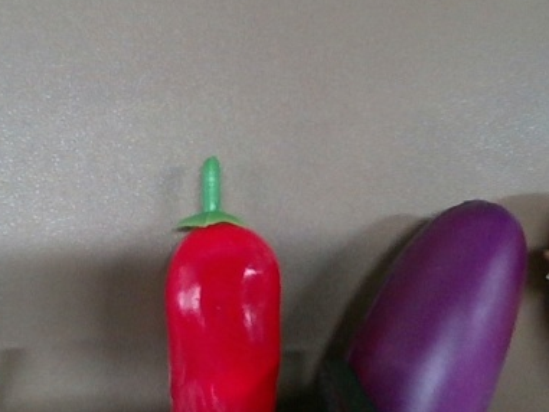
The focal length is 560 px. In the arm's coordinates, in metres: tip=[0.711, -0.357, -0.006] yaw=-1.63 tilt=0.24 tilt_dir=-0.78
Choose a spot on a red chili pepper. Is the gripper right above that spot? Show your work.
Red chili pepper: at (224, 356)
Going straight down, the gripper lands at: (156, 371)
Error right in the image: about 0.015 m
Error up in the image: about 0.009 m
Image right, in the arm's axes = (cos(yaw), sin(yaw)) = (cos(-1.63), sin(-1.63)) = (-0.059, -0.998)
Image up, in the arm's axes = (-sin(yaw), cos(yaw)) = (0.998, -0.059)
Move = error right * image right + error up * image up = 0.015 * (-0.059, -0.998) + 0.009 * (0.998, -0.059) = (0.008, -0.016) m
Goal = tip + move = (0.711, -0.357) + (0.008, -0.016) = (0.719, -0.373) m
Length of the move = sqrt(0.008^2 + (-0.016)^2) = 0.018 m
Lined up (within 0.02 m)? 0.018 < 0.02, so yes
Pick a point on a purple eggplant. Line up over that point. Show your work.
Purple eggplant: at (441, 333)
Going straight down, the gripper lands at: (156, 371)
Error right in the image: about 0.072 m
Error up in the image: about 0.013 m
Image right, in the arm's axes = (cos(yaw), sin(yaw)) = (cos(-1.63), sin(-1.63)) = (-0.059, -0.998)
Image up, in the arm's axes = (-sin(yaw), cos(yaw)) = (0.998, -0.059)
Move = error right * image right + error up * image up = 0.072 * (-0.059, -0.998) + 0.013 * (0.998, -0.059) = (0.009, -0.073) m
Goal = tip + move = (0.711, -0.357) + (0.009, -0.073) = (0.720, -0.430) m
Length of the move = sqrt(0.009^2 + (-0.073)^2) = 0.074 m
Lined up before moving (within 0.02 m)? 0.074 >= 0.02, so no
